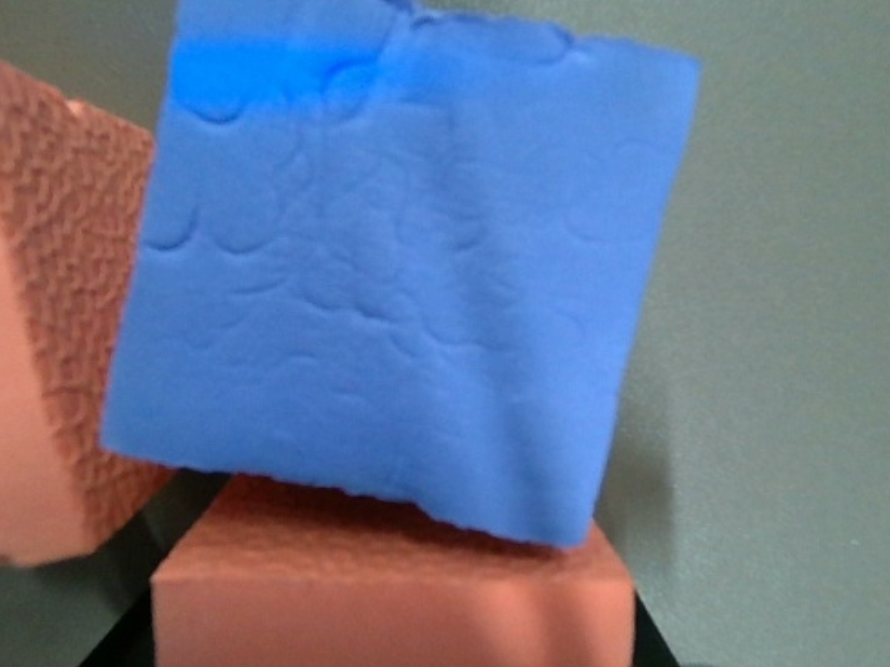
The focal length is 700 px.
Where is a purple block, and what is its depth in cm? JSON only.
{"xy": [397, 263], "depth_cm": 8.3}
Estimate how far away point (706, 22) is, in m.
0.132
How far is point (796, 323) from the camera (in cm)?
14.0
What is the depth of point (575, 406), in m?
0.084
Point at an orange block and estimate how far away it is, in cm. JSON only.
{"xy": [388, 644], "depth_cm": 8.9}
